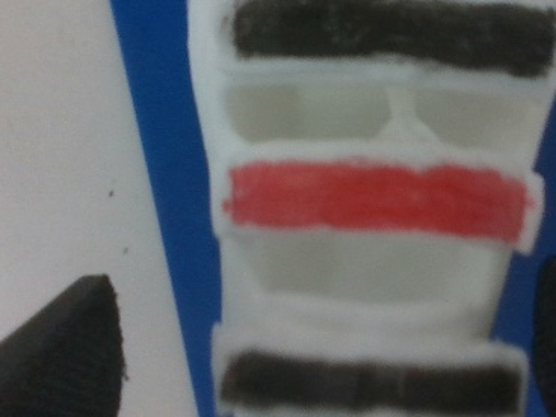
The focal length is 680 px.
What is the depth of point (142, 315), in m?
0.141
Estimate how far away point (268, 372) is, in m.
0.088
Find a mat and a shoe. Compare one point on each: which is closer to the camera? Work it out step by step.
Mat: pixel (156, 100), depth ~ 11.6 cm
Shoe: pixel (381, 200), depth ~ 8.4 cm
Depths: 8.4 < 11.6
Closer: shoe
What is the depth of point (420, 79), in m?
0.083
